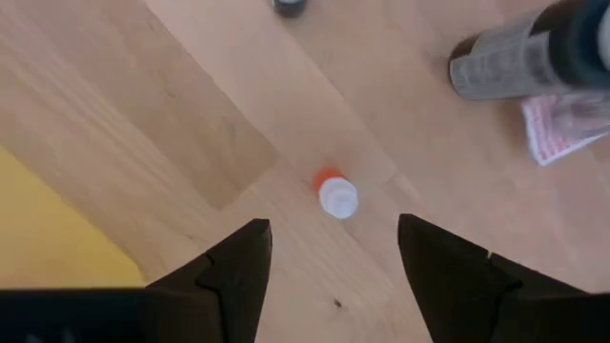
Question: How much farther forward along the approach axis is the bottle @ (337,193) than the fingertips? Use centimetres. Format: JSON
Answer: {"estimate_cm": 2.6}

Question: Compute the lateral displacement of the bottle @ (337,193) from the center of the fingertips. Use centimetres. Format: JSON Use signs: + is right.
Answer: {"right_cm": 0.3}

